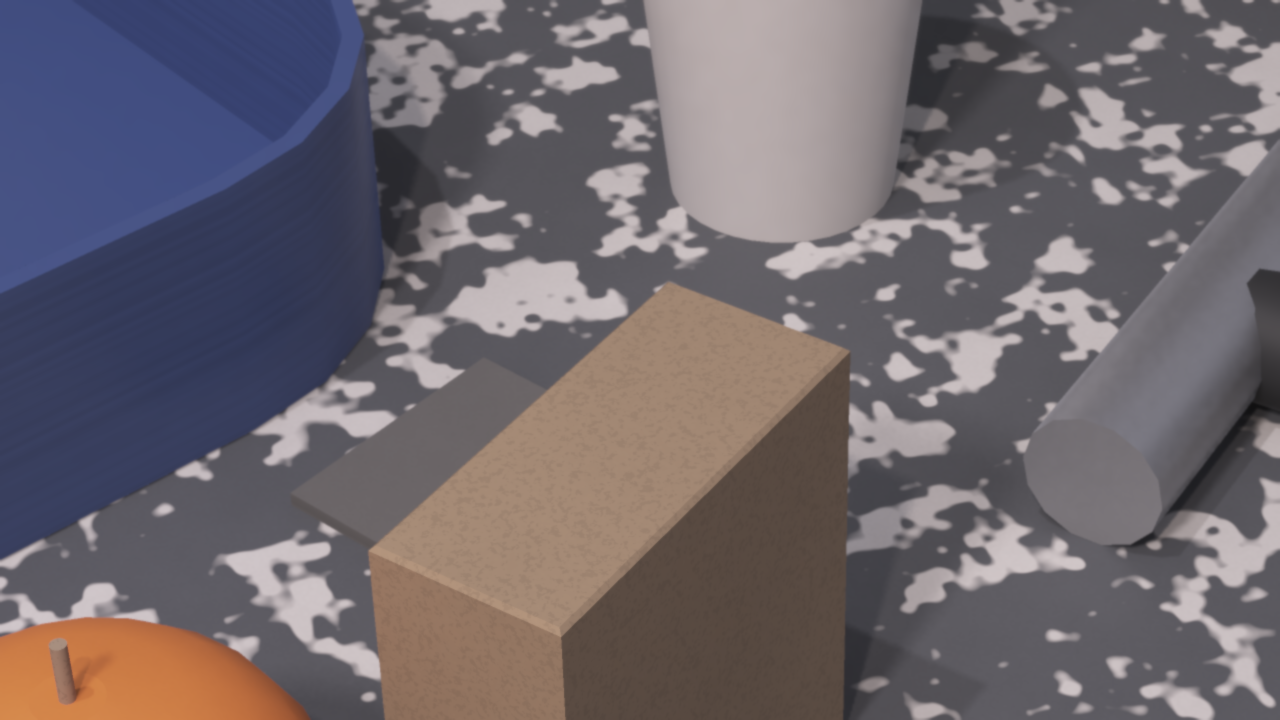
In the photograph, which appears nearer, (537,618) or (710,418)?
(537,618)

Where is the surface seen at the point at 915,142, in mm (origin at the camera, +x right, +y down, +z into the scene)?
(58, -46, 677)

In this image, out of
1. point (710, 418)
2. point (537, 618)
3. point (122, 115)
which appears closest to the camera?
point (537, 618)

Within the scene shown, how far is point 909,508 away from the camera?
58.3cm

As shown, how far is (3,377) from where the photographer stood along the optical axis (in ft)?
1.829

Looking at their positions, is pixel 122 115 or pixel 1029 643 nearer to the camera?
pixel 1029 643

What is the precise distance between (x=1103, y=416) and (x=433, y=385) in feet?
0.432

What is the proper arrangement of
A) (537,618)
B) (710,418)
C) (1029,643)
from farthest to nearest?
1. (1029,643)
2. (710,418)
3. (537,618)

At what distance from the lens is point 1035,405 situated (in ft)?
1.988

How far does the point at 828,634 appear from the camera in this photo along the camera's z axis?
516 millimetres

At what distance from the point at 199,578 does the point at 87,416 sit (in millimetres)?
35

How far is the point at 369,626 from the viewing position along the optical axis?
56.1 centimetres

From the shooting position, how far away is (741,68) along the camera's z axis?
621 mm

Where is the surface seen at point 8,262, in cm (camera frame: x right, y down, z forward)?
(-12.6, -1.9, 64.4)

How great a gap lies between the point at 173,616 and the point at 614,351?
12.0cm

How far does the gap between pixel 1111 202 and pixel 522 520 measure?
23.8 cm

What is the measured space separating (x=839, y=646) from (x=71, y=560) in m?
0.145

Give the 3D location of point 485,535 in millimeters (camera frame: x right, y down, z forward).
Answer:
(-22, 25, 453)

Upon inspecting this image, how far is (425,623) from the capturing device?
0.454 metres

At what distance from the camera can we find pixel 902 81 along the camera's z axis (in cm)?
63.9

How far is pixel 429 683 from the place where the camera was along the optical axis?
0.461 m

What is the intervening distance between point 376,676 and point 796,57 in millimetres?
150

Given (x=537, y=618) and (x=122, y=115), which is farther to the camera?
(x=122, y=115)
